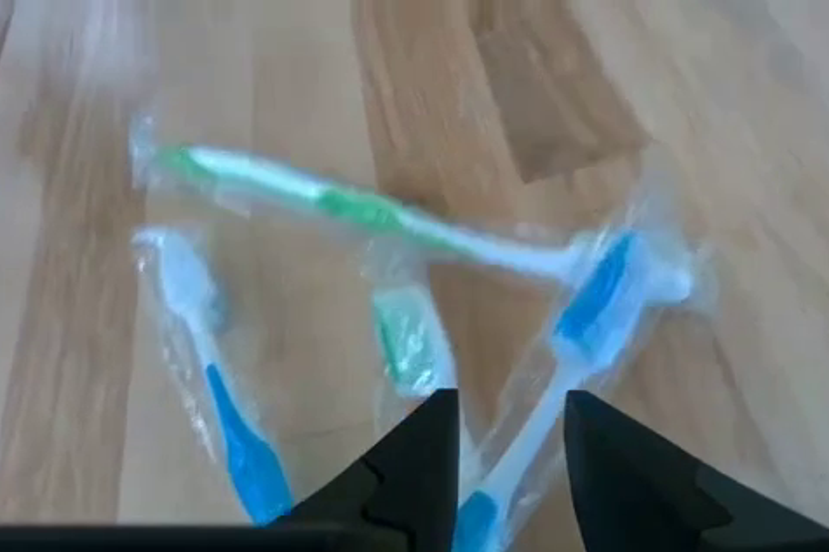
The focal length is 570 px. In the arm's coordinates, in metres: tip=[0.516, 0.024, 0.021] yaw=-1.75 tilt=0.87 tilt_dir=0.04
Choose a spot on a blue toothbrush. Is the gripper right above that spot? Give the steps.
Blue toothbrush: at (587, 314)
Where the gripper would land: (533, 447)
Error right in the picture ≈ 0.016 m
Error up in the picture ≈ 0.032 m
Picture right, in the arm's axes = (cos(yaw), sin(yaw)) = (cos(-1.75), sin(-1.75)) = (-0.178, -0.984)
Picture up, in the arm's axes = (-sin(yaw), cos(yaw)) = (0.984, -0.178)
Move = error right × picture right + error up × picture up = 0.016 × (-0.178, -0.984) + 0.032 × (0.984, -0.178) = (0.029, -0.021) m
New position = tip + move = (0.516, 0.024) + (0.029, -0.021) = (0.545, 0.003) m
Length of the move = √(0.029² + (-0.021)²) = 0.036 m
Lined up (within 0.02 m)? 0.036 ≥ 0.02, so no
